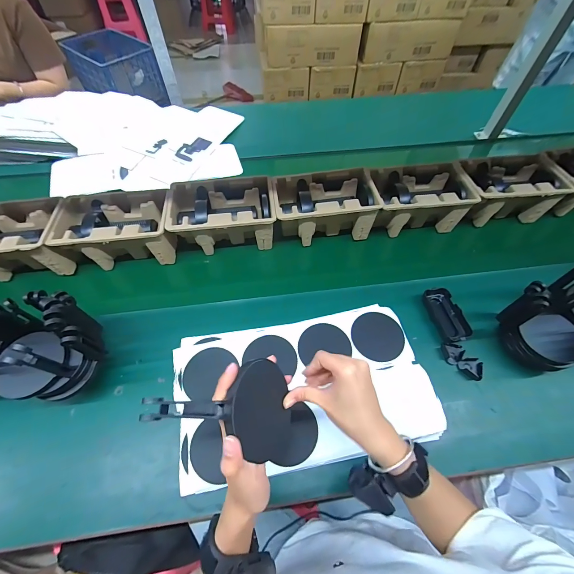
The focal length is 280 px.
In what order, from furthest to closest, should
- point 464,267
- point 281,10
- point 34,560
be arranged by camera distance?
point 281,10
point 34,560
point 464,267

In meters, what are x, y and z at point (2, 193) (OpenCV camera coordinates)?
(-1.094, -0.361, 1.075)

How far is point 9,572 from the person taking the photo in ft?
2.64

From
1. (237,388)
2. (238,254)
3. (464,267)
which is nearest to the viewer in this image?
(237,388)

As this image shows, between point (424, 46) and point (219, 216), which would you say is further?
point (424, 46)

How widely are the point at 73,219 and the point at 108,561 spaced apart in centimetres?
68.0

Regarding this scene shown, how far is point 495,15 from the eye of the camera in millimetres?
1664

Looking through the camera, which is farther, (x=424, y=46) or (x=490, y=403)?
(x=424, y=46)

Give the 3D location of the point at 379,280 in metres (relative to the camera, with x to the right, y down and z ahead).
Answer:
(0.242, -0.018, 0.731)

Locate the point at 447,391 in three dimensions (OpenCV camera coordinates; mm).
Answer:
(275, 179, 479)

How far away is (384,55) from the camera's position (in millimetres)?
1549

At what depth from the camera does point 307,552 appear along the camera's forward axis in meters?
0.41

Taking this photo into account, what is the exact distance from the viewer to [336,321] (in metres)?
0.52

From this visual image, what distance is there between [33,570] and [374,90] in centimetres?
254.7

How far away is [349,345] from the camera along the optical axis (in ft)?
1.64

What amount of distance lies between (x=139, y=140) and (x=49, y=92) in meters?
0.54

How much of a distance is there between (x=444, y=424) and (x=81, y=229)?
2.489 feet

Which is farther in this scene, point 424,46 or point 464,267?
point 424,46

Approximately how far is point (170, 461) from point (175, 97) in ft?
3.96

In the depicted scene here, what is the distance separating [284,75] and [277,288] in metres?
1.47

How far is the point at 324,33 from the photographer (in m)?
1.44

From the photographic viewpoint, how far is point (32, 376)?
0.46m

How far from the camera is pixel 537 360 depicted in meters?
0.47
